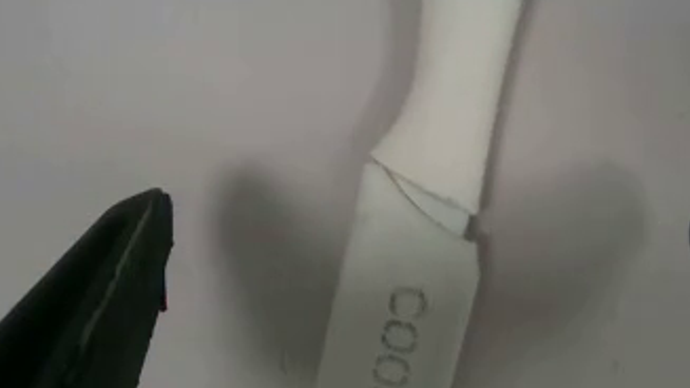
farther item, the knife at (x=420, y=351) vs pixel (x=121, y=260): knife at (x=420, y=351)
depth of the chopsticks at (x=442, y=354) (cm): not visible
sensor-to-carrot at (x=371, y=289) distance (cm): no carrot visible
